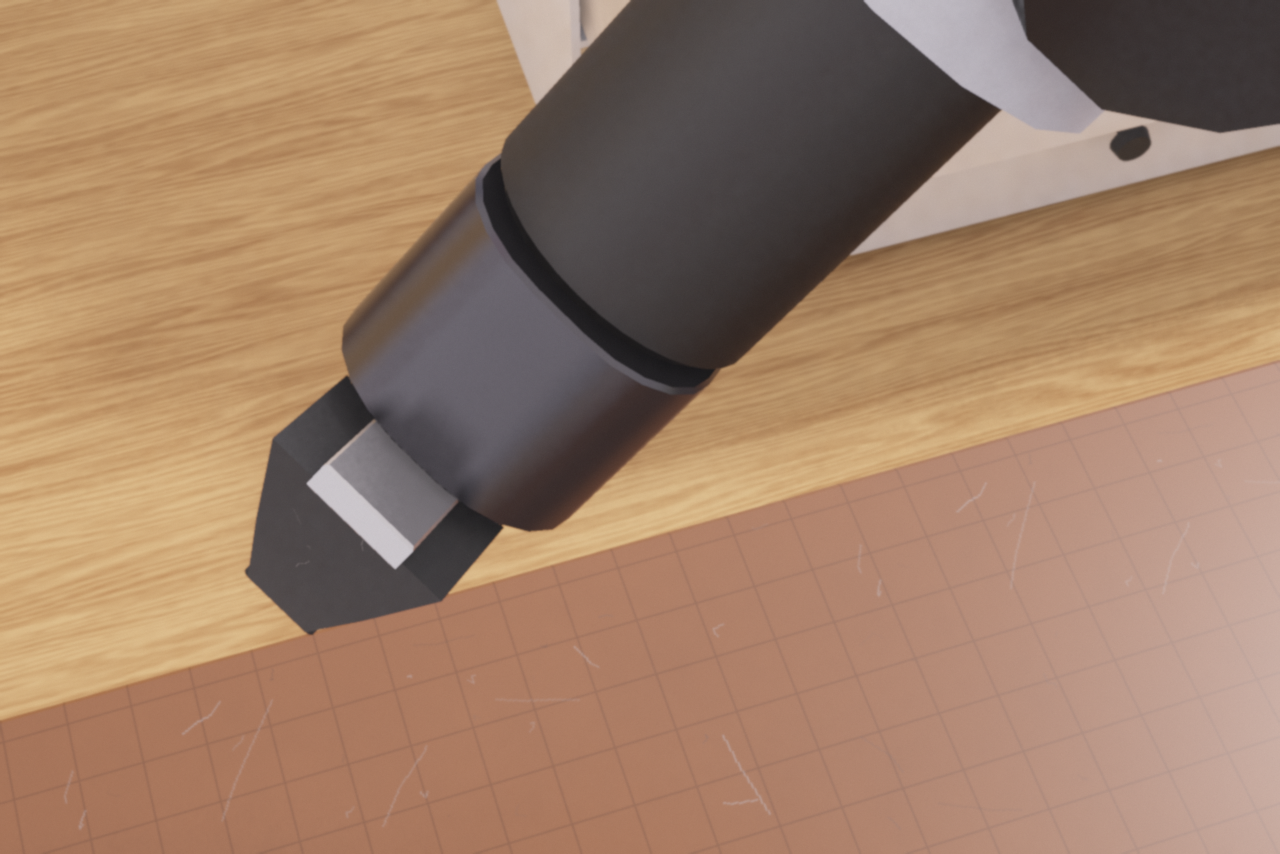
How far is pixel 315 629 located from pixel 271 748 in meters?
0.178

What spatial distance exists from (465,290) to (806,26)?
74mm

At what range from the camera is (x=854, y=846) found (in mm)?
561

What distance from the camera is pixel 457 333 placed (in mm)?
368

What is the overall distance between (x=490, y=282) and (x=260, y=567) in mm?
78

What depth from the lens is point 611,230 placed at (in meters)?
0.356

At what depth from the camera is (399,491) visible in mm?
371

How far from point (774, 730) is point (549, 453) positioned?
8.82 inches

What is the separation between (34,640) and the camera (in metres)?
1.358

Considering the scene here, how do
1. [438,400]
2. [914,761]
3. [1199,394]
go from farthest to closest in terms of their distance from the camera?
[1199,394] → [914,761] → [438,400]

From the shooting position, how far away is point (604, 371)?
0.363m

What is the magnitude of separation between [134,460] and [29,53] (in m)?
0.369

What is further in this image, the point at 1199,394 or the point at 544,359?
the point at 1199,394

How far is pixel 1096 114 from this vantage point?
13.60 inches

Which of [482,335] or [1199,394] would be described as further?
[1199,394]

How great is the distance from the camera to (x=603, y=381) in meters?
0.364

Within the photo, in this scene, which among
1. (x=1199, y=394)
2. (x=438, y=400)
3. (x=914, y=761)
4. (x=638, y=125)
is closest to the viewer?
(x=638, y=125)

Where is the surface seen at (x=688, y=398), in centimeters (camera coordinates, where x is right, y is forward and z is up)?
(0.8, 37.5, 0.5)

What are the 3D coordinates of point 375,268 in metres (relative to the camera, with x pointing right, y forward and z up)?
(-0.182, 1.510, 0.109)

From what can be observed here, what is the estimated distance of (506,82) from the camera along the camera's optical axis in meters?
1.599

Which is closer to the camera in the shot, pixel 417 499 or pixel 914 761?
pixel 417 499

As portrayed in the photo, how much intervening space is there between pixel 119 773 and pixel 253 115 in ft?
3.503

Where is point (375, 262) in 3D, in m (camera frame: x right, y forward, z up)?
(-0.182, 1.512, 0.113)
